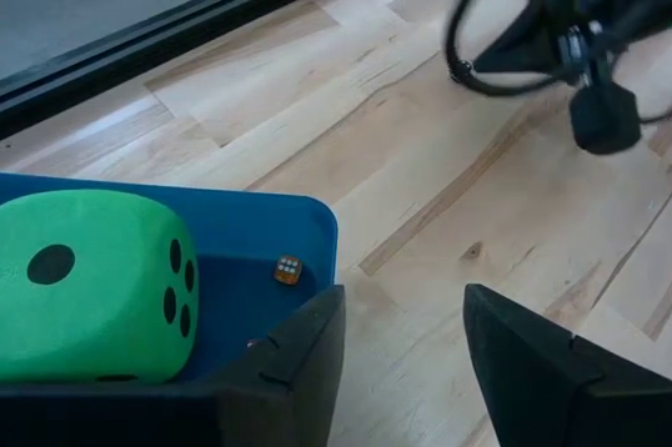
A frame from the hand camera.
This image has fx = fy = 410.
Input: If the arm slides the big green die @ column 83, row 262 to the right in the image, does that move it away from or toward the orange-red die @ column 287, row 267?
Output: toward
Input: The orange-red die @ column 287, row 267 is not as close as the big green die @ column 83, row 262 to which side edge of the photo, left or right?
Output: left
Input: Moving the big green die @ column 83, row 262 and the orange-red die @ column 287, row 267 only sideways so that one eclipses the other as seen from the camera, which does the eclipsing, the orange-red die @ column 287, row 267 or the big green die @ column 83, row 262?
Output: the big green die
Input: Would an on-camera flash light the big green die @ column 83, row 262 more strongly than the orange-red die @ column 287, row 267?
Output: yes
